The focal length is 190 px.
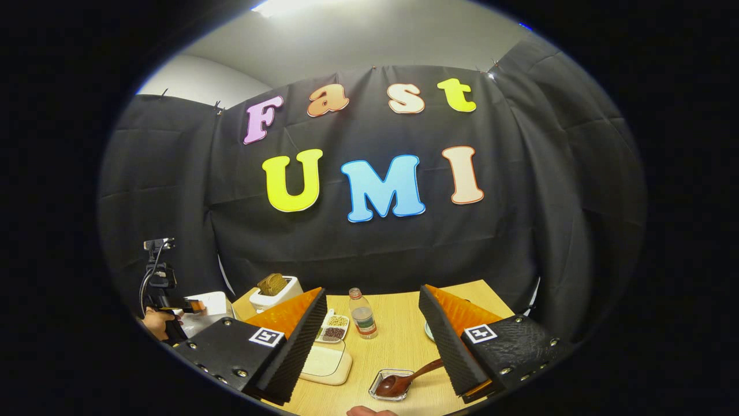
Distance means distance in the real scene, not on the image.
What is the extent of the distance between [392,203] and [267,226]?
0.645 m

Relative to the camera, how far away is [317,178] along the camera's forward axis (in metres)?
0.852

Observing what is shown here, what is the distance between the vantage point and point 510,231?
2.512 ft

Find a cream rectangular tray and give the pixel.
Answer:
[325, 360]

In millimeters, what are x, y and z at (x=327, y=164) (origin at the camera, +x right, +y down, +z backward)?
(-211, -256, -855)

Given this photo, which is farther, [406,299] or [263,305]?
[406,299]

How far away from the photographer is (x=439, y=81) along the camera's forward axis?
2.697 ft

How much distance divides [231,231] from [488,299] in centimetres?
126.3

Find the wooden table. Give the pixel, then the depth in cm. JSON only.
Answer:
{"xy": [399, 341], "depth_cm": 42.4}

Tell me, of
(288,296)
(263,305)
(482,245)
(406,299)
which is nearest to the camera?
(263,305)

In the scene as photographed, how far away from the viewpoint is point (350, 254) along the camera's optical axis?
0.853m

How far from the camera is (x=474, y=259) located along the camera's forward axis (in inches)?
31.05

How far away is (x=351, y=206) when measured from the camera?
84.7 centimetres

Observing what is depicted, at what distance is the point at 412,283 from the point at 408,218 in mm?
367

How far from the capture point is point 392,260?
2.745ft

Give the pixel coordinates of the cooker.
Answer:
[211, 306]

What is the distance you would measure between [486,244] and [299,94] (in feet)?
4.516

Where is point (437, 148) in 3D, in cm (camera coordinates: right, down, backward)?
(31.8, -34.3, -81.8)

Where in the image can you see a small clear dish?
(397, 397)

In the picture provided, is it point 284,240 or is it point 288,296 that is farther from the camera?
point 284,240

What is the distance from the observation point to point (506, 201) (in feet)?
2.529
